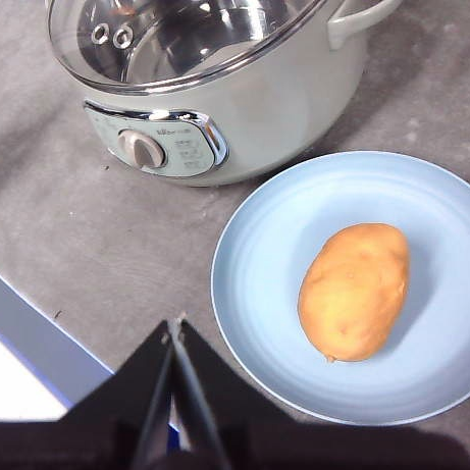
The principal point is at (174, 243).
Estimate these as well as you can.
Determine the 3D coordinates of the lid in the camera frame, defined as x right, y down, z forward, and express them in m. [-0.036, -0.186, 0.434]
I need the 3D location of the potato in the camera's coordinate frame (x right, y down, z forward). What is it in m? [0.108, 0.029, 0.277]
Determine the vector, in m, from the camera's origin to the knob, with components along x right, y down, z forward. [-0.024, -0.071, 0.348]
